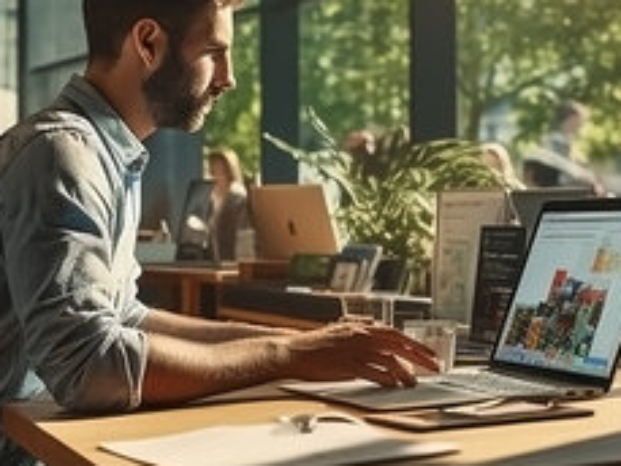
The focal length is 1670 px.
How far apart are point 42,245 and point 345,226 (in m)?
2.72

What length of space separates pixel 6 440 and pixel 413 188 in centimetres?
250

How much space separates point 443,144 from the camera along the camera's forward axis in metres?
4.87

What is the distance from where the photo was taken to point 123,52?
8.15ft

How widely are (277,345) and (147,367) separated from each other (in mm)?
185

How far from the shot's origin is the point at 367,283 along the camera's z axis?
436 cm

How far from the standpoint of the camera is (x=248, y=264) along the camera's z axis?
5.33 metres

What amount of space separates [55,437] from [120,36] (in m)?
0.74

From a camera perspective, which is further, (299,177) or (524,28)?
(524,28)

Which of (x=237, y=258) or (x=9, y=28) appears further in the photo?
(x=9, y=28)

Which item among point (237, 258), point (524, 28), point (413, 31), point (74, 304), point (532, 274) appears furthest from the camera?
point (524, 28)

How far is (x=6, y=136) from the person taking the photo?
2362 mm

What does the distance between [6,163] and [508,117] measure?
813 inches

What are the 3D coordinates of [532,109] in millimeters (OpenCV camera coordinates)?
(2886, -1599, 21562)

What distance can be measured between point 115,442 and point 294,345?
41 cm

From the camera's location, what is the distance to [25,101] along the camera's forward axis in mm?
15514

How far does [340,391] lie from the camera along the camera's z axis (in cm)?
235

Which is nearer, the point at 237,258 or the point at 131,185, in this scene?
the point at 131,185

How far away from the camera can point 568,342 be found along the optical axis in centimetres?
242

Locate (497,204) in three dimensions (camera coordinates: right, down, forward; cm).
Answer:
(39, -6, 344)

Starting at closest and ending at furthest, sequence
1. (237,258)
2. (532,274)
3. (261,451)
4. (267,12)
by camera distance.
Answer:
(261,451), (532,274), (237,258), (267,12)

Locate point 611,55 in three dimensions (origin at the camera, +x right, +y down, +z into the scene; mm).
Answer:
(3768, -2221, 20685)

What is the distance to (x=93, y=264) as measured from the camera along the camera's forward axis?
218cm
